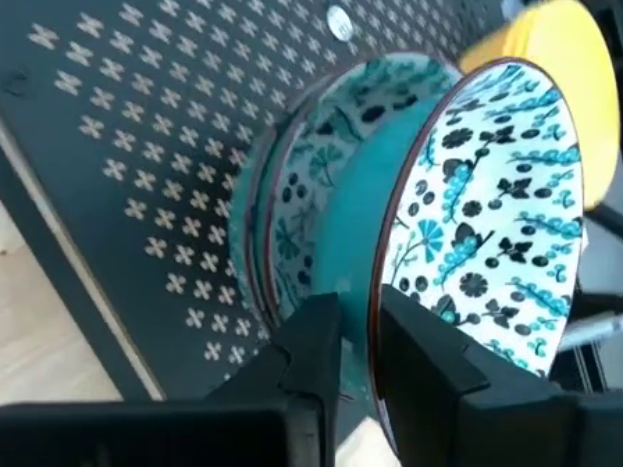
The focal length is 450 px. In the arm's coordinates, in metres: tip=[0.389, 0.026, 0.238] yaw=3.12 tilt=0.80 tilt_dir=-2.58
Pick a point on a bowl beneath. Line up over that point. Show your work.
Bowl beneath: at (292, 203)
Where the gripper would land: (271, 290)
Offset right in the image ≈ 0.003 m
Offset up in the image ≈ 0.026 m
Image right, in the arm's axes = (cos(yaw), sin(yaw)) = (cos(3.12), sin(3.12)) = (-1.000, 0.022)
Image up, in the arm's axes = (-sin(yaw), cos(yaw)) = (-0.022, -1.000)
Move = offset right · image right + offset up · image up = 0.003 · (-1.000, 0.022) + 0.026 · (-0.022, -1.000) = (-0.004, -0.026) m
Goal = tip + move = (0.389, 0.026) + (-0.004, -0.026) = (0.385, 0.000) m
Length of the move = √((-0.004)² + (-0.026)²) = 0.026 m
Lined up already (within 0.02 m)? 0.026 ≥ 0.02, so no
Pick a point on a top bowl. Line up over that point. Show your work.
Top bowl: at (492, 203)
Where the gripper would land: (271, 290)
Offset right in the image ≈ 0.093 m
Offset up in the image ≈ 0.030 m
Image right, in the arm's axes = (cos(yaw), sin(yaw)) = (cos(3.12), sin(3.12)) = (-1.000, 0.022)
Image up, in the arm's axes = (-sin(yaw), cos(yaw)) = (-0.022, -1.000)
Move = offset right · image right + offset up · image up = 0.093 · (-1.000, 0.022) + 0.030 · (-0.022, -1.000) = (-0.094, -0.028) m
Goal = tip + move = (0.389, 0.026) + (-0.094, -0.028) = (0.295, -0.002) m
Length of the move = √((-0.094)² + (-0.028)²) = 0.098 m
Lined up already (within 0.02 m)? 0.098 ≥ 0.02, so no
